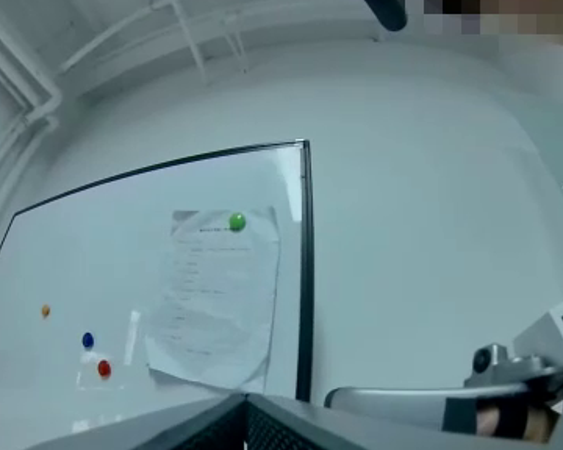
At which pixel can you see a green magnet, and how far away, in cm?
[236,222], 41.7 cm

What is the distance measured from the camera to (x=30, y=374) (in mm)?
298

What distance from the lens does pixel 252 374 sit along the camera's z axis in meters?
0.280

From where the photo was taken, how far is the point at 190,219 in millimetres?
430

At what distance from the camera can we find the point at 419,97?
1216 mm

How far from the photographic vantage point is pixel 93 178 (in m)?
1.232

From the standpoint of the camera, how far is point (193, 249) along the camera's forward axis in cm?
40.2

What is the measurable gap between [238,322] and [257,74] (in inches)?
65.35

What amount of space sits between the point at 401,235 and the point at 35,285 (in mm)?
1175

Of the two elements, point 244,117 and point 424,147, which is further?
point 244,117

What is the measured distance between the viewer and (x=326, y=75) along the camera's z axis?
1.395 m

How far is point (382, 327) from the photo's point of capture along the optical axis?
657mm

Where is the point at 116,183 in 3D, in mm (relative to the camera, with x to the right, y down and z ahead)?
(-438, -132, 556)

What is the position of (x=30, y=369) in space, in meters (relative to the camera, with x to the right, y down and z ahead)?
(-0.610, 0.324, 0.305)

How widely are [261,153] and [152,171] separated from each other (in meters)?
0.281

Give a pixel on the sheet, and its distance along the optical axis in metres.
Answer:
[210,300], 0.346 metres

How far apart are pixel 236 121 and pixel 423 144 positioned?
90.7 cm

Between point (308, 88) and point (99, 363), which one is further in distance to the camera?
point (308, 88)

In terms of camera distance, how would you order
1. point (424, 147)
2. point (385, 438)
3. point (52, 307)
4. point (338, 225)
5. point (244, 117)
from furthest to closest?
point (244, 117) → point (424, 147) → point (338, 225) → point (52, 307) → point (385, 438)
